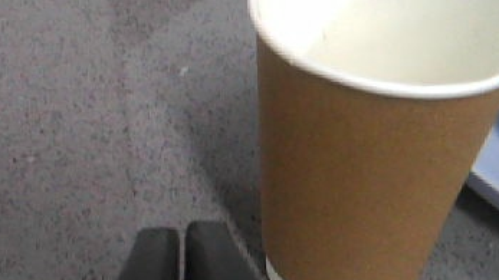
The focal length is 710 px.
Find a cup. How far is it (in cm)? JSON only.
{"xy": [396, 38], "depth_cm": 25.6}
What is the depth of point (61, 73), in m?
0.384
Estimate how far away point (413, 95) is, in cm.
18.6
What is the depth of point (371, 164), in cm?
20.7
